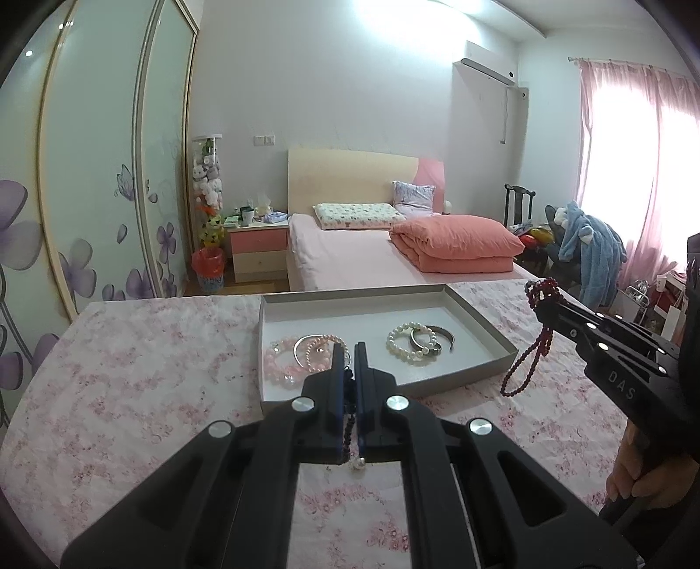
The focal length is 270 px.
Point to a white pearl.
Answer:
[360,465]

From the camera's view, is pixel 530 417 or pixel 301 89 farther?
pixel 301 89

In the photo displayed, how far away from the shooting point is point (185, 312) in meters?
0.39

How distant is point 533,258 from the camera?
213.8cm

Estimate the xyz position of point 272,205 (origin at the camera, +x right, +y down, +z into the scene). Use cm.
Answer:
(-64.7, -68.1, 214.2)

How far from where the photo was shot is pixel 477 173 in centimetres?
251.3

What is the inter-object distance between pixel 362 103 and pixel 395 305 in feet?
7.20

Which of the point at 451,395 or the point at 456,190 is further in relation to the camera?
the point at 456,190

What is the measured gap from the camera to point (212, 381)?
0.27 metres

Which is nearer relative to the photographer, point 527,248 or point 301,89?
point 301,89

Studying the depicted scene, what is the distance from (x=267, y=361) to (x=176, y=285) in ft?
5.86

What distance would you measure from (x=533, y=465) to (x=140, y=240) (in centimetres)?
166.1

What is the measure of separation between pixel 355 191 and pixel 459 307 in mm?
1971

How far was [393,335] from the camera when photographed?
0.37m

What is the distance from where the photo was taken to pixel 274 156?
197.0 centimetres

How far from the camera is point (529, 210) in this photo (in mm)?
2317

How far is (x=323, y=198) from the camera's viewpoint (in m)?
2.16

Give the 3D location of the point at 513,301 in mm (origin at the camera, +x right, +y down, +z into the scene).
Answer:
(351, 35, 498)

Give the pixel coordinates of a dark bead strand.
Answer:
(348, 433)
